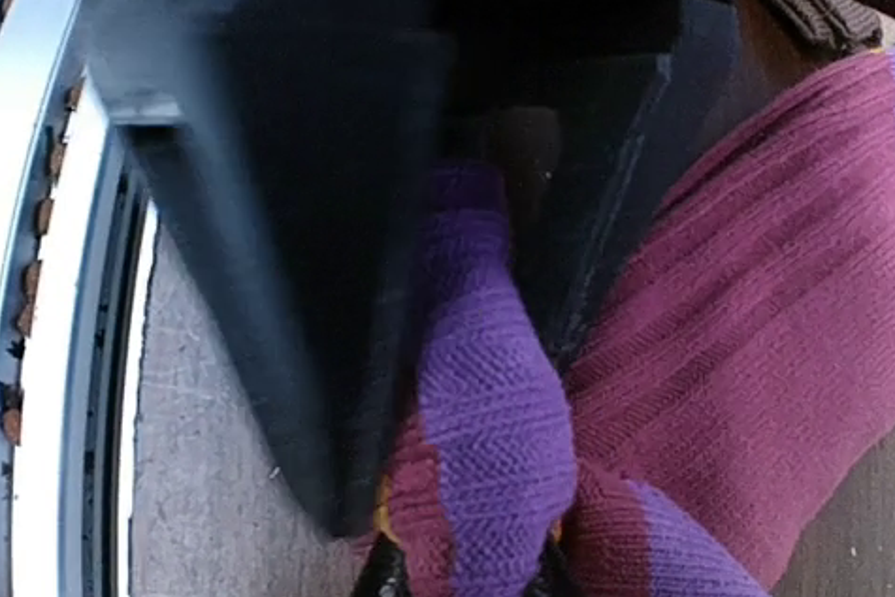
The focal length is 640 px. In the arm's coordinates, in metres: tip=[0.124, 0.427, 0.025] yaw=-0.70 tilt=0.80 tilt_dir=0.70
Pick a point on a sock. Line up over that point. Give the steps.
Sock: pixel (831, 257)
Where the gripper would land: (467, 558)
Offset right in the image ≈ 0.083 m
Offset up in the image ≈ 0.053 m
Image right, in the arm's axes = (cos(yaw), sin(yaw)) = (cos(-0.70), sin(-0.70)) = (0.765, -0.644)
Image up, in the arm's axes = (-sin(yaw), cos(yaw)) = (0.644, 0.765)
Move = offset right × image right + offset up × image up = 0.083 × (0.765, -0.644) + 0.053 × (0.644, 0.765) = (0.098, -0.013) m
Target = tip + move = (0.124, 0.427) + (0.098, -0.013) = (0.222, 0.414) m
Length of the move = √(0.098² + (-0.013)²) = 0.099 m
Lined up before moving (within 0.02 m)? 0.099 ≥ 0.02, so no
